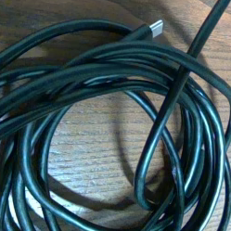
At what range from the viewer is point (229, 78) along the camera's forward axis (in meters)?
0.172

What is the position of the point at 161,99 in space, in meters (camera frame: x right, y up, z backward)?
(0.024, 0.008, -0.152)

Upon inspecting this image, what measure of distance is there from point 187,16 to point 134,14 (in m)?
0.031

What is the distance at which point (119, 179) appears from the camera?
5.99 inches

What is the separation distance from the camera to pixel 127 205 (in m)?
0.157

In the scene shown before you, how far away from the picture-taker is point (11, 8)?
0.116 meters

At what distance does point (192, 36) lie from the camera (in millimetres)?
154

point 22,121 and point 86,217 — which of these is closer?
point 22,121

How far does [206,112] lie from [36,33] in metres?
0.081

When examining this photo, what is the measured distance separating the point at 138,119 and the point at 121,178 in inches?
1.22

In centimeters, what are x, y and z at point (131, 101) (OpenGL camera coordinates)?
(0.8, 0.7, -14.6)

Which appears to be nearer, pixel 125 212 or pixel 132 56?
pixel 132 56

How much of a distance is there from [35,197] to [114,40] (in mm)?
74

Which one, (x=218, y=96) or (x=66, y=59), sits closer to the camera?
(x=66, y=59)

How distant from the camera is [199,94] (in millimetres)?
134

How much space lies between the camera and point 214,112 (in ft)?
0.450

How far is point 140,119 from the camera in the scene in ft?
0.494

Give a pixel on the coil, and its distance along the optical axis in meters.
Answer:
[214,140], 0.144 meters
